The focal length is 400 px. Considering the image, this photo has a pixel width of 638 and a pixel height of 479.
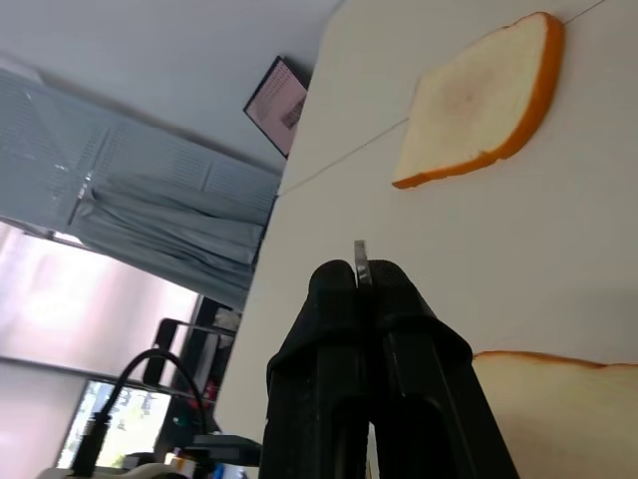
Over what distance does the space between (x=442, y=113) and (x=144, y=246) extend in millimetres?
1326

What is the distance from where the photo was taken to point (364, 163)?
0.43 m

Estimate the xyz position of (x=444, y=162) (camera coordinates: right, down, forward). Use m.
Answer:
(0.091, -0.054, 0.277)

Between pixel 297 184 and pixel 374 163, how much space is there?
239 mm

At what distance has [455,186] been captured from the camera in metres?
0.28

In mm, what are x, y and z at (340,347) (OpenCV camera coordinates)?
(4, 17, 62)

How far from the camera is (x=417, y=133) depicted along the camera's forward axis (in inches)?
12.71

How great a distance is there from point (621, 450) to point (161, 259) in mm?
1442

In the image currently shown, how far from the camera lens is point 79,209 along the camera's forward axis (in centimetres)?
136.4

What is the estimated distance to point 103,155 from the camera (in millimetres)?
1389

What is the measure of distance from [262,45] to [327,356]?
3.224 feet

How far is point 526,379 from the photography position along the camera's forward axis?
0.580 ft

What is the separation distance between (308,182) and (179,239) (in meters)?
0.98

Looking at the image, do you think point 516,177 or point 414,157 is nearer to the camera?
point 516,177

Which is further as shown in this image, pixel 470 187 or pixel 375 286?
pixel 470 187

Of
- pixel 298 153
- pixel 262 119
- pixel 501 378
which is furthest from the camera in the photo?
pixel 262 119

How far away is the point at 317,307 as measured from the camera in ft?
0.23

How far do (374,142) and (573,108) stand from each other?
22.9 cm

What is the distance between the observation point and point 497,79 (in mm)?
253

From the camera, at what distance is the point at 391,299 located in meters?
0.07

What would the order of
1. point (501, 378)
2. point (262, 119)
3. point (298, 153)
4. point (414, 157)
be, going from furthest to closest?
1. point (262, 119)
2. point (298, 153)
3. point (414, 157)
4. point (501, 378)

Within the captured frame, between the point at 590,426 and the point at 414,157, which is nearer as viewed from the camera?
the point at 590,426

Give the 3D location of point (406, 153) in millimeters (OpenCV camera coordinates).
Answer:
(76, -71, 328)
